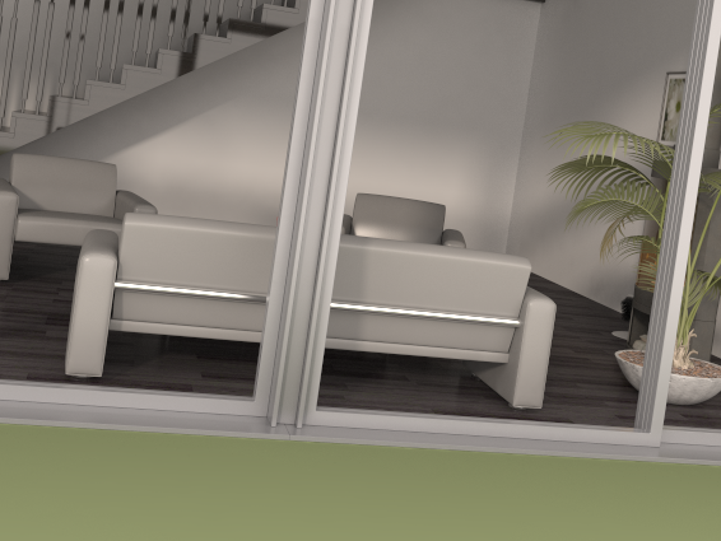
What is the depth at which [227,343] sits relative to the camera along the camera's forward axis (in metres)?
5.90

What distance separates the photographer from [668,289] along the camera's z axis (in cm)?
476

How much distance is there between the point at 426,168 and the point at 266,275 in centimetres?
664

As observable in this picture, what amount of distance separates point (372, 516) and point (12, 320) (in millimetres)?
2829

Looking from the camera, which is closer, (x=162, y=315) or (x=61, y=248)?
(x=162, y=315)

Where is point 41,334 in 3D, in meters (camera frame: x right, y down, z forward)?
(-1.51, 0.29, 5.56)

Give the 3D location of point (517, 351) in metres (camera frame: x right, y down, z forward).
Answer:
(0.72, 0.37, 5.18)

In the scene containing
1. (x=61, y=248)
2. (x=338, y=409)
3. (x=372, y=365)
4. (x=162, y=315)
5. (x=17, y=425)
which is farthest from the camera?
(x=61, y=248)

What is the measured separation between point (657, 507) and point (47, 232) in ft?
13.1

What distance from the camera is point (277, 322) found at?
4484 millimetres

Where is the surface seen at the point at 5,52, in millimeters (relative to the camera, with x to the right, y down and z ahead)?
(-3219, -1989, 10420)

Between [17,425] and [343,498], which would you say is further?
[17,425]

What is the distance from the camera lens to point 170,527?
3348mm

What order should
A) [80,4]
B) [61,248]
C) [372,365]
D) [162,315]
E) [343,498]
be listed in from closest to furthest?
[343,498] → [162,315] → [372,365] → [61,248] → [80,4]

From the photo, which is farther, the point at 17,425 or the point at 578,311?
the point at 578,311

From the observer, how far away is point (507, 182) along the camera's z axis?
11577mm

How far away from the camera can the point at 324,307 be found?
4.43 metres

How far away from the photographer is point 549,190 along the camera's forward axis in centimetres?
1063

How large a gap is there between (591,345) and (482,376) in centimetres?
183

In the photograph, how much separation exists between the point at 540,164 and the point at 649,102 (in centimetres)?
227

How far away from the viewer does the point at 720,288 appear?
6180 mm

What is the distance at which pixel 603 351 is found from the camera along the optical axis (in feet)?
23.1

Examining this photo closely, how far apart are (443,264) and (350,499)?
152cm
